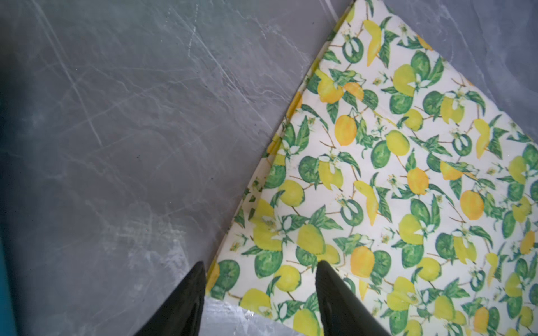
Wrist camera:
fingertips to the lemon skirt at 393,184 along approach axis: 2.8 in.
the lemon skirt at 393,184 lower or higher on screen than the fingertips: Higher.
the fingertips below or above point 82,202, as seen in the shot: Below.
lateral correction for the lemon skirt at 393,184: Right.
